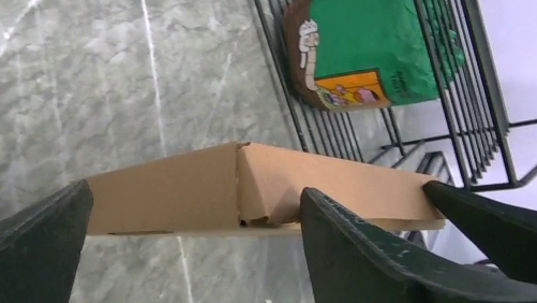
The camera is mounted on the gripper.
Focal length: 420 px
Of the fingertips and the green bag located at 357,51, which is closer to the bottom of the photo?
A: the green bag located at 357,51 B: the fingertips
B
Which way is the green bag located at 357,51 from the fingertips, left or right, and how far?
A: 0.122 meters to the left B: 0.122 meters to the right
B
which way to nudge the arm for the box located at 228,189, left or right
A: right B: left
A
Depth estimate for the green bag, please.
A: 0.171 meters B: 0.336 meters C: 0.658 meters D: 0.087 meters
B
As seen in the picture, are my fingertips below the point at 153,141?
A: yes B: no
A
